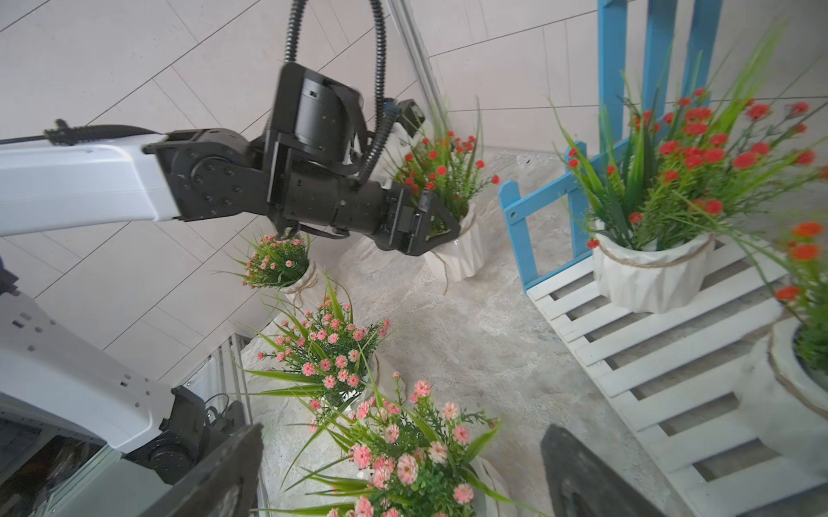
Operator: Suppose you drive the end effector forward by 10 inches. Would you still come up short of the orange-red plants at (x=663, y=179)?
Robot: no
Operator: Sideways and up-down adjustment to point the claw at the orange-red plants at (x=663, y=179) in inches?
Robot: 7.5 inches to the right, 1.9 inches up
